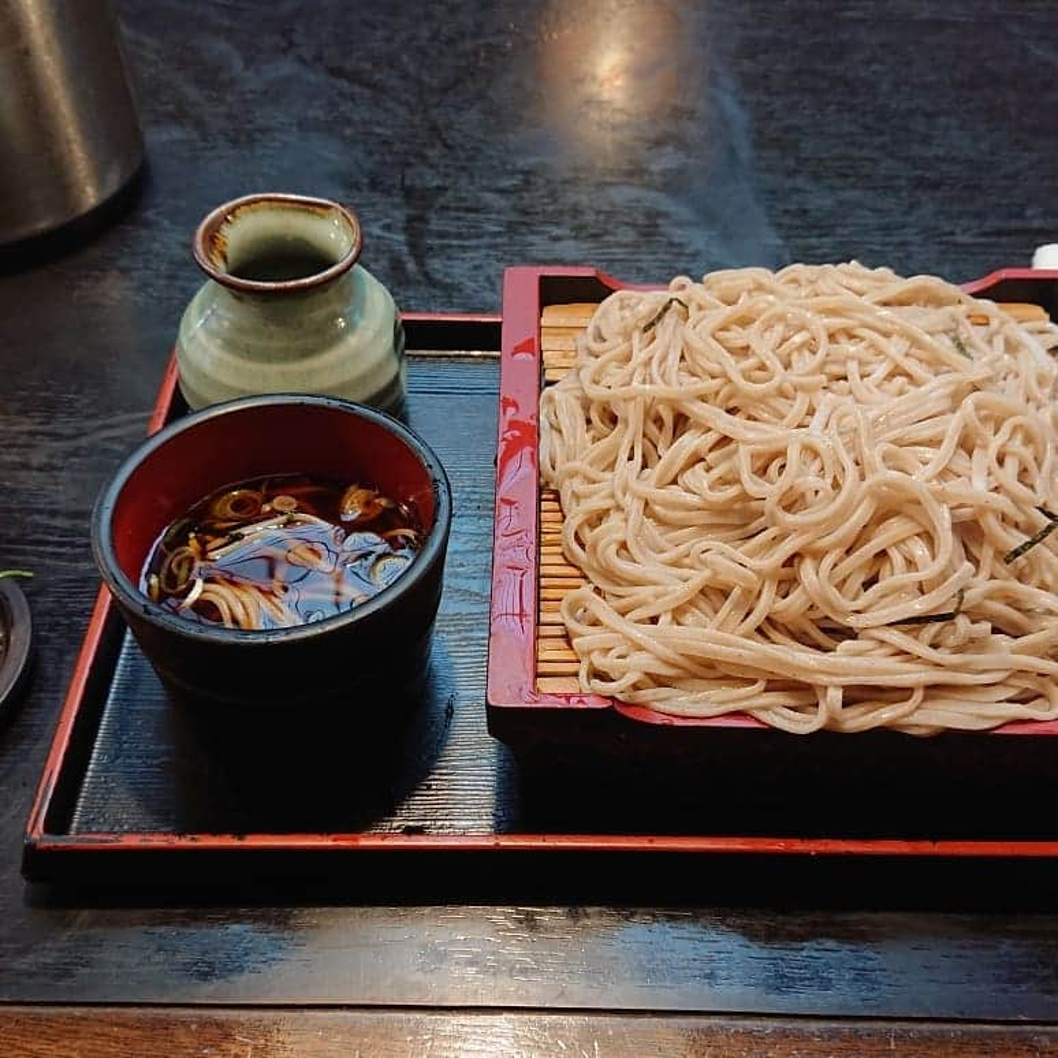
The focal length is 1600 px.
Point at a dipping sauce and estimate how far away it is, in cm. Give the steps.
Position in the image: (282, 551)
Edge pixels: (142, 576), (421, 529)
Size in the image = sqrt((421 - 142)**2 + (576 - 529)**2) = 283 px
Real size ~ 7.2 cm
Depth = focal length * real size / size in the image = 1600 * 7.2 / 283 = 40.7 cm
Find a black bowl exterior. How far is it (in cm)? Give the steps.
Position in the image: (297, 649)
Edge pixels: (125, 619), (439, 603)
Size in the image = sqrt((439 - 125)**2 + (619 - 603)**2) = 314 px
Real size ~ 7.2 cm
Depth = focal length * real size / size in the image = 1600 * 7.2 / 314 = 36.7 cm
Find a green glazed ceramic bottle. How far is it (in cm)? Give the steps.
Position in the image: (289, 309)
Edge pixels: (193, 246), (403, 386)
Size in the image = sqrt((403 - 193)**2 + (386 - 246)**2) = 252 px
Real size ~ 7.0 cm
Depth = focal length * real size / size in the image = 1600 * 7.0 / 252 = 44.4 cm
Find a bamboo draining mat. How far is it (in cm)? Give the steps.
Position in the image: (552, 557)
Edge pixels: (536, 688), (1008, 302)
Size in the image = sqrt((1008 - 536)**2 + (688 - 302)**2) = 610 px
Real size ~ 16.2 cm
Depth = focal length * real size / size in the image = 1600 * 16.2 / 610 = 42.5 cm
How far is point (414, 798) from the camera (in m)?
0.40
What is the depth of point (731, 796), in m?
0.40
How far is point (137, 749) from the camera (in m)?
0.41
